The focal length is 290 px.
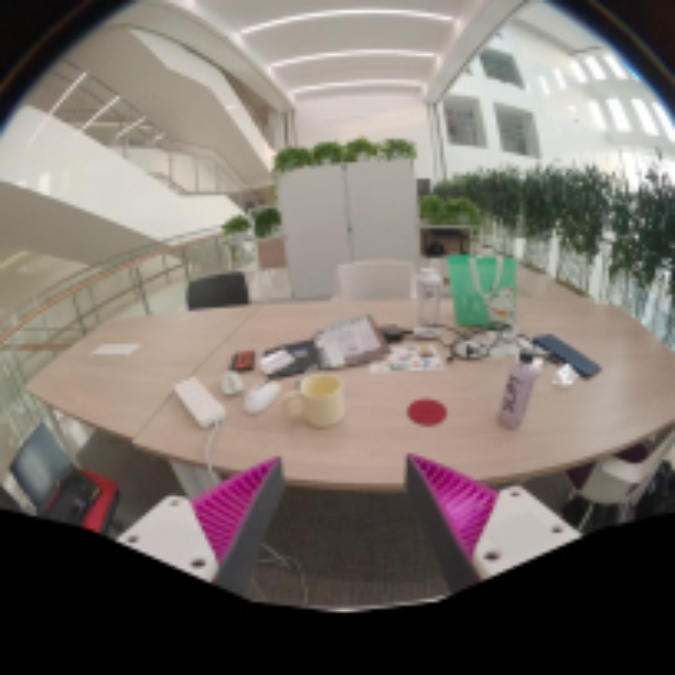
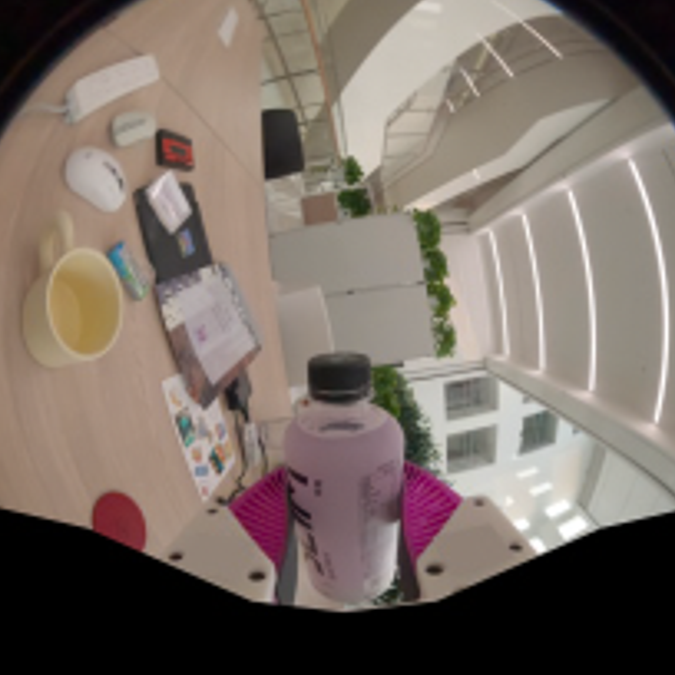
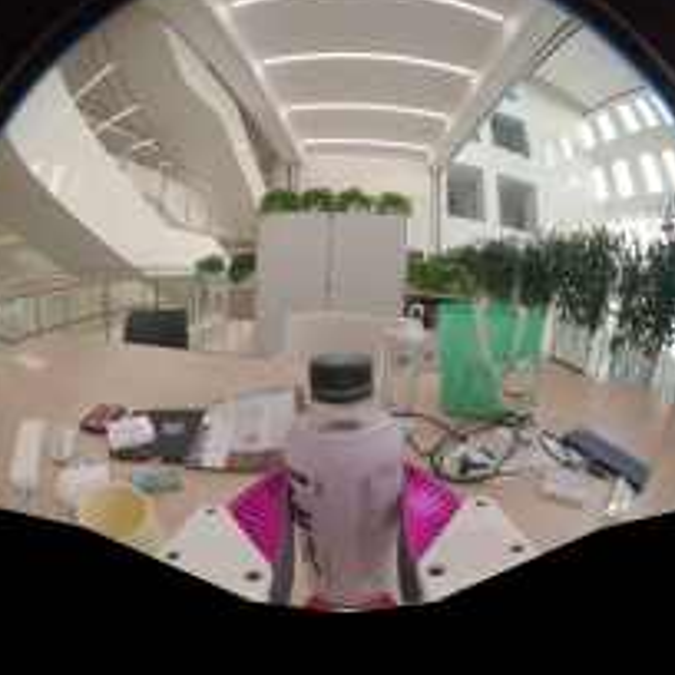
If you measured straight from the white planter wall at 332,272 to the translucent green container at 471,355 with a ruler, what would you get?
94.8 in
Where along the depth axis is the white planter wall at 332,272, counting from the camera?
113.0 in
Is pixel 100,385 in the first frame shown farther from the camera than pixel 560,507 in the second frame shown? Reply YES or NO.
NO
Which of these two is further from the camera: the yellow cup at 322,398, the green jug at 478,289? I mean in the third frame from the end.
the green jug
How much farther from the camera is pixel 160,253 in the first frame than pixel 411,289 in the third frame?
37.7 in
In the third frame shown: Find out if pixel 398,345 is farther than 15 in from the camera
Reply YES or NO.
YES
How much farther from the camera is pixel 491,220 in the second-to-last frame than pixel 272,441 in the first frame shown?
211.0 in
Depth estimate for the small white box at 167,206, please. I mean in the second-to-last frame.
13.9 in
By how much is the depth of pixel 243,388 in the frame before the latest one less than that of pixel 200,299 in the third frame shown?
106.5 in
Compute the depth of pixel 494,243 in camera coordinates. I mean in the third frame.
144.0 in
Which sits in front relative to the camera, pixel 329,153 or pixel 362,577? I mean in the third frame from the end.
pixel 362,577
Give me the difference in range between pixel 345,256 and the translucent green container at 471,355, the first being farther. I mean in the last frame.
88.3 in
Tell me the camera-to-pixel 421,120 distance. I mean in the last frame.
186.8 in
